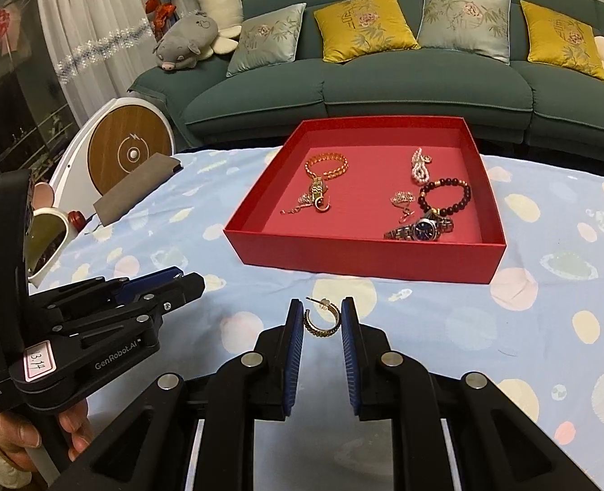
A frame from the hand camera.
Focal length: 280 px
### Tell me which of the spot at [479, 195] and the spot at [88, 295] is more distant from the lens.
spot at [479, 195]

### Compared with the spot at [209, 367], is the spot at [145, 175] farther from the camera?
yes

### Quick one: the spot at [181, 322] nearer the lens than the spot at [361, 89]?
yes

